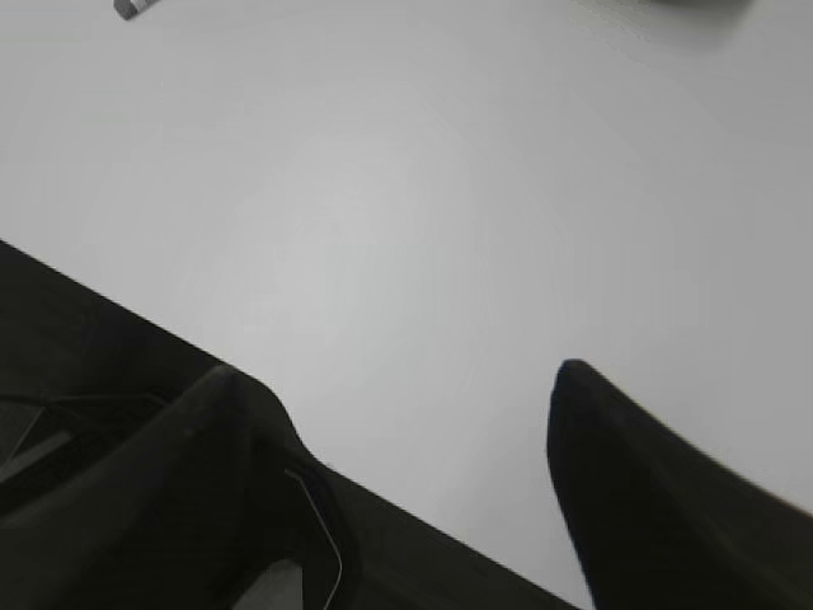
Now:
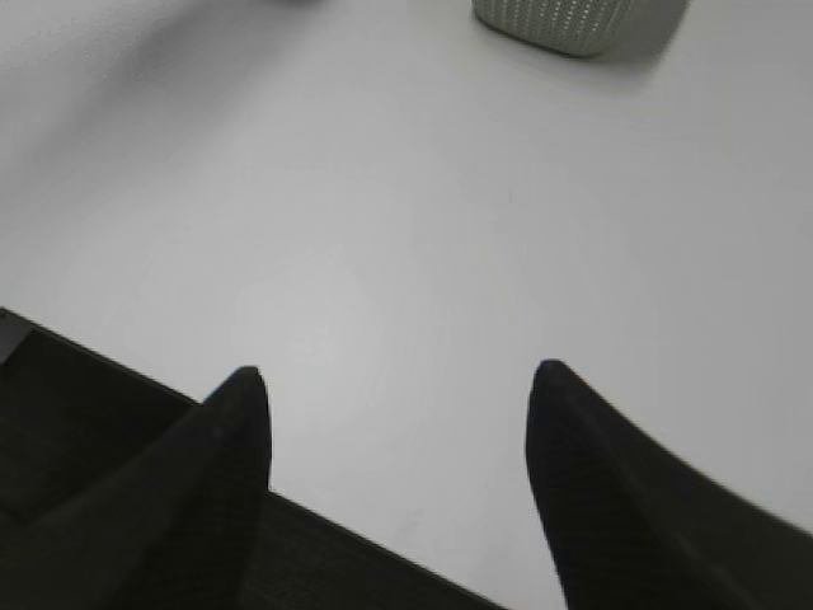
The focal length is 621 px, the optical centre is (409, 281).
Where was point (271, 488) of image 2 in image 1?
[331, 469]
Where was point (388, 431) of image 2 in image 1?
[432, 425]
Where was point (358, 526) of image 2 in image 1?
[404, 506]
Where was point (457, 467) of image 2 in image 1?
[491, 460]
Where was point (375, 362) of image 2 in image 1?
[422, 360]
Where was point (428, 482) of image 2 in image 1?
[465, 472]
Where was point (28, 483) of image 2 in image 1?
[94, 339]
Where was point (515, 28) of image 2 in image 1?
out of view
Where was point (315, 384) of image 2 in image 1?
[369, 378]
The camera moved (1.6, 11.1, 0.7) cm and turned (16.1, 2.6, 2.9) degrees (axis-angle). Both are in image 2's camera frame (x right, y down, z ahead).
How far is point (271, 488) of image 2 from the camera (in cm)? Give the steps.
Same point in image 1: (331, 469)
Lens distortion: small
Without the rotation = (331, 469) rotated by (-16.1, -2.6, -2.9) degrees = (305, 691)
Disparity in y = 691 - 488 = 203 px
Pixels from centre = 691 - 281 = 410 px
Depth = (focal length * move down - pixels from centre * move ahead) / disparity = (621 * 11.1 - 410 * 0.7) / 203 = (6893.1 - 287) / 203 = 6606.1 / 203 = 32.5 cm
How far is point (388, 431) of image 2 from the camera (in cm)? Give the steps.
Same point in image 1: (432, 425)
Lens distortion: small
Without the rotation = (432, 425) rotated by (-16.1, -2.6, -2.9) degrees = (418, 626)
Disparity in y = 626 - 431 = 195 px
Pixels from centre = 626 - 281 = 345 px
Depth = (focal length * move down - pixels from centre * move ahead) / disparity = (621 * 11.1 - 345 * 0.7) / 195 = (6893.1 - 241.5) / 195 = 6651.6 / 195 = 34.1 cm
